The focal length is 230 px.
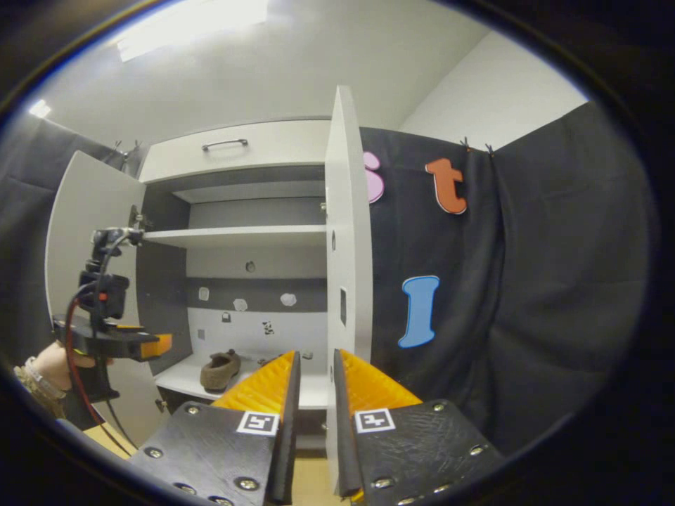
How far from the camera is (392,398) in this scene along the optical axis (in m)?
0.083

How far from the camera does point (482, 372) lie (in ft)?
2.510

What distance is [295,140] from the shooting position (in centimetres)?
45.5

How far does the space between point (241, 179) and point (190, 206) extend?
33.8 centimetres

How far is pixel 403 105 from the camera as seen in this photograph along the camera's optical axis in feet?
5.511

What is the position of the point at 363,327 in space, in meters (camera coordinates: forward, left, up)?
(0.165, -0.021, -0.064)

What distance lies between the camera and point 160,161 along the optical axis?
16.26 inches

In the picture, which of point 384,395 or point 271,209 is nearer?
point 384,395

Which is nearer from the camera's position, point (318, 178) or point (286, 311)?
point (318, 178)

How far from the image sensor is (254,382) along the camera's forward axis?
0.305 ft

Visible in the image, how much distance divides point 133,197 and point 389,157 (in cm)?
84.1

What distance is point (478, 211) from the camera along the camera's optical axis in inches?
31.32

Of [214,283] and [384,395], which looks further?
[214,283]

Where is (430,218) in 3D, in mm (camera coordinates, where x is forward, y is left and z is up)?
(755, -334, 141)

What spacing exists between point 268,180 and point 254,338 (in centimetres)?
54.7

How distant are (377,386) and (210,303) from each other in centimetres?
72.0

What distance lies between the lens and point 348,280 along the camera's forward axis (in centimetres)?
20.0
